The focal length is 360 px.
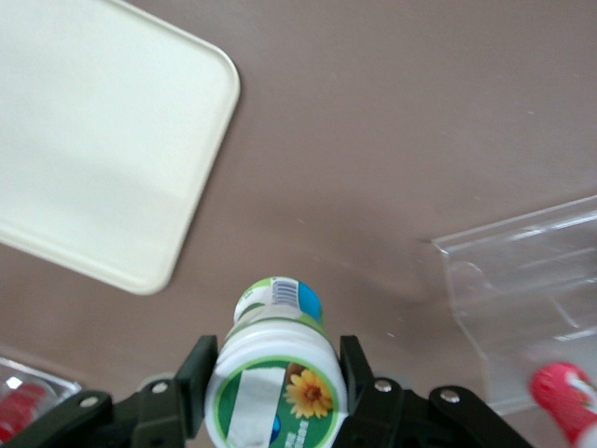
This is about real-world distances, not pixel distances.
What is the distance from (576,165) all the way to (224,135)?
36.1cm

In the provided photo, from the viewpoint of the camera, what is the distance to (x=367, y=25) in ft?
1.079

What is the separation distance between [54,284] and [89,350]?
9.1 centimetres

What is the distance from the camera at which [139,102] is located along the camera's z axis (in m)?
0.345

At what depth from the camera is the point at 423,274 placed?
0.402 metres

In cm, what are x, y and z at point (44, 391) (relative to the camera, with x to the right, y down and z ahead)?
(-30.8, 19.9, 42.4)

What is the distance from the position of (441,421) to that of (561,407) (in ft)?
0.951

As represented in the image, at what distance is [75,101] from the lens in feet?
1.129

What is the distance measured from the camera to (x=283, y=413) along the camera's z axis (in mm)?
131

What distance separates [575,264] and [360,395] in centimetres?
41.4

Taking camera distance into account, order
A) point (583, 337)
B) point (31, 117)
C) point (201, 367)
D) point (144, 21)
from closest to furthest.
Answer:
point (201, 367), point (144, 21), point (31, 117), point (583, 337)

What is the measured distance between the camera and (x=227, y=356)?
0.430 feet

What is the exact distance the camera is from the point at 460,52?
33.6cm

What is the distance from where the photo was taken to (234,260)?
1.298 feet

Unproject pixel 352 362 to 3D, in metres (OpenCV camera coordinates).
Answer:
(0.017, 0.047, 0.121)

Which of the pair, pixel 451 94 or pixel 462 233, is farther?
pixel 462 233

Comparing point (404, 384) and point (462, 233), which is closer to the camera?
point (462, 233)
